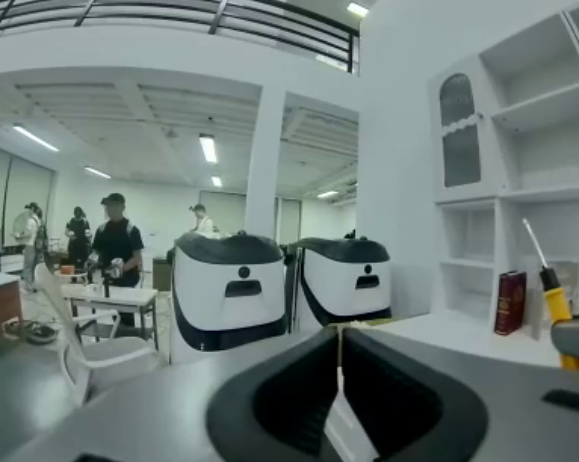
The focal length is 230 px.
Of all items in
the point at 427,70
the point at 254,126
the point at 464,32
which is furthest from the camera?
the point at 254,126

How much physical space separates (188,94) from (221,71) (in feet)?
3.213

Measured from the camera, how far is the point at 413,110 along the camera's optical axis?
1323 mm

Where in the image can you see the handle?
[555,311]

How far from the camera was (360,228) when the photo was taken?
198.7 centimetres

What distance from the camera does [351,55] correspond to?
2271 millimetres

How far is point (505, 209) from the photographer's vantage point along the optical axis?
1.991ft

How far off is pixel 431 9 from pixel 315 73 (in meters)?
1.200

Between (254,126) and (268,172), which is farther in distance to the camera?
(254,126)

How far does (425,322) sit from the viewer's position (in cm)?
79.4

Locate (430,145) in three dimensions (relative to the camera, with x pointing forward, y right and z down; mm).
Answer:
(1184, 860, -536)

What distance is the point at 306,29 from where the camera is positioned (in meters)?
2.210

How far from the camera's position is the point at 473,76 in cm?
63.5

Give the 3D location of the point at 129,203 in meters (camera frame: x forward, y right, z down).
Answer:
(4.759, -3.585, -0.562)

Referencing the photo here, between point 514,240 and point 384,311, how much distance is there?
844mm

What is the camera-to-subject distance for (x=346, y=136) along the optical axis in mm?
3245

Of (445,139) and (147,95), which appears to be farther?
(147,95)

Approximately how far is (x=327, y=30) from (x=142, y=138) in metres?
3.484
